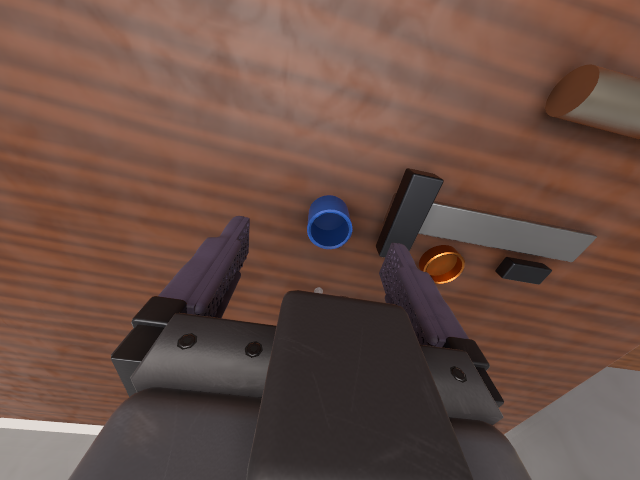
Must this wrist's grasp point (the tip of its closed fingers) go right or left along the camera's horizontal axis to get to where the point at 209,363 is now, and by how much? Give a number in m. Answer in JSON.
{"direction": "left", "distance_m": 0.027}

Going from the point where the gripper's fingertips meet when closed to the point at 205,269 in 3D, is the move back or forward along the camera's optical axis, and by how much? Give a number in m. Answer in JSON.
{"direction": "back", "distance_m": 0.060}

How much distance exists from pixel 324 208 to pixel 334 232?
0.042 meters

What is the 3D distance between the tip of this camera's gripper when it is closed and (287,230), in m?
0.090

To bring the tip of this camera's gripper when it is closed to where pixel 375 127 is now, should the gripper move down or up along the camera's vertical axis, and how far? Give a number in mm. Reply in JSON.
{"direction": "up", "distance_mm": 98}

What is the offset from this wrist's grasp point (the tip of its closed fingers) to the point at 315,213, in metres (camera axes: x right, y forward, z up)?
(-0.003, 0.037, 0.028)

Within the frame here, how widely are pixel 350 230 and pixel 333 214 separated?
35 millimetres

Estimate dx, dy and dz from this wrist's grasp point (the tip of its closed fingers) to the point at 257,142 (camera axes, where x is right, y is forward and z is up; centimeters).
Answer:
(-5.3, 3.7, 8.9)

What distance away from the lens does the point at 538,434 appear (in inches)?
71.02

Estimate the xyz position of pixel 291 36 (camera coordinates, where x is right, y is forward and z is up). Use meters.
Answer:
(-0.020, 0.160, 0.142)

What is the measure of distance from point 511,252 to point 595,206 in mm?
81

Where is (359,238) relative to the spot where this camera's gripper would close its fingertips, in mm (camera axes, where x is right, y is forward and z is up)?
(43, 87, 7)

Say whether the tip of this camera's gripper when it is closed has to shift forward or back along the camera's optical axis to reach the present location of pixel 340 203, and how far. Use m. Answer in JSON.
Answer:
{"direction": "forward", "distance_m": 0.052}

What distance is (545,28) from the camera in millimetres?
158

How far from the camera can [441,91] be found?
17.7 cm

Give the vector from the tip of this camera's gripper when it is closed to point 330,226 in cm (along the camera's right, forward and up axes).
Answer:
(1.2, 7.6, 1.9)

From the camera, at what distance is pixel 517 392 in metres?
0.416

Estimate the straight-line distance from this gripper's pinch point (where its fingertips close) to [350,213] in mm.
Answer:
85

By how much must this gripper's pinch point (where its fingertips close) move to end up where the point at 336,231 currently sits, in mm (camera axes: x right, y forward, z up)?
(17, 72, 14)

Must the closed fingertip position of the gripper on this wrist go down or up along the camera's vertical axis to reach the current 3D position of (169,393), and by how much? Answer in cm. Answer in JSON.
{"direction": "down", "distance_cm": 3.0}
